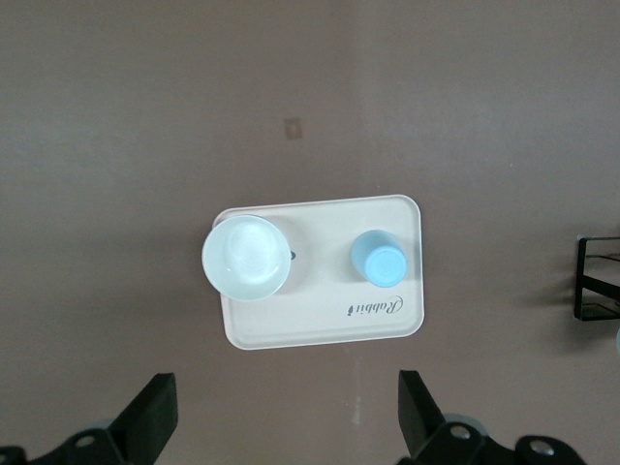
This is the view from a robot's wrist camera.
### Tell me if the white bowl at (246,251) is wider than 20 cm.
no

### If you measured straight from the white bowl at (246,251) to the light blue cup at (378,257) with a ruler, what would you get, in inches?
approximately 7.4 in

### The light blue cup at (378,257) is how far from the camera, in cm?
approximately 48.3 cm

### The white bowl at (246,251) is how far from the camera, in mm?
approximately 542 mm

